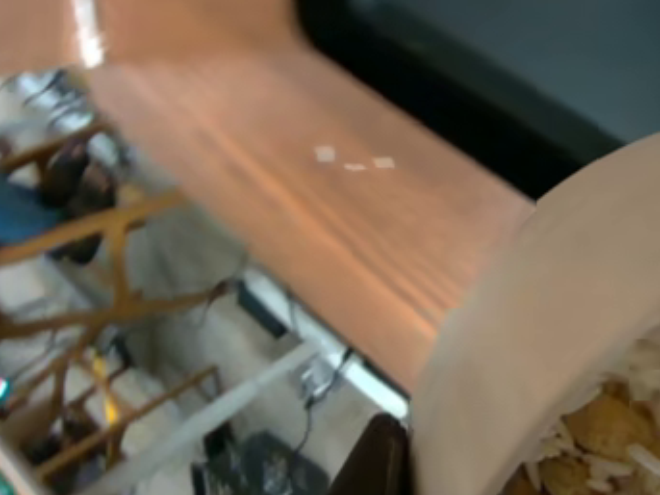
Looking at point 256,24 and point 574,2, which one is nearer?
point 574,2

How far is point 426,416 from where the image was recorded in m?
0.082

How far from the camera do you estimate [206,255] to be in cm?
204.9

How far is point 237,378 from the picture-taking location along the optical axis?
2197mm

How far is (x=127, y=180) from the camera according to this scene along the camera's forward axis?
1934 millimetres

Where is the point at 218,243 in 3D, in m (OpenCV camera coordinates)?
(-0.334, -0.013, 1.985)

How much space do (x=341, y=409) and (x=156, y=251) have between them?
2.835 ft

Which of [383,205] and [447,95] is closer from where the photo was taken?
[447,95]

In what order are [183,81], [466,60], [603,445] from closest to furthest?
[603,445] → [466,60] → [183,81]

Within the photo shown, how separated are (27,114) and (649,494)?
2535mm

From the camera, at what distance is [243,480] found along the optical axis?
2167mm

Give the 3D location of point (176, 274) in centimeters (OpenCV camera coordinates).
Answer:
(-51.5, 9.0, 222.6)

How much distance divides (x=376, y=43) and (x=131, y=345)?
2.533 meters

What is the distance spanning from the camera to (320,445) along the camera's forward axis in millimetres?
2033

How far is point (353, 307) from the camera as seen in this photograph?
431 millimetres

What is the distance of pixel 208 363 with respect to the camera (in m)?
2.301

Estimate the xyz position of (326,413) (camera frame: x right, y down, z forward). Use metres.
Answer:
(-0.006, 0.505, 1.951)

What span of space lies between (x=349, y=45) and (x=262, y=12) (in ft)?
0.295

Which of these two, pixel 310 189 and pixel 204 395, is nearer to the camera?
pixel 310 189

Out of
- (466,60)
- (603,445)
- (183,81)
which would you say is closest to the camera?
(603,445)

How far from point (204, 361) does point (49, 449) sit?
654mm

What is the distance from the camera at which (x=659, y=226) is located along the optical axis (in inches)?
2.43

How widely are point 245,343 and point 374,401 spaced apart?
1.714ft
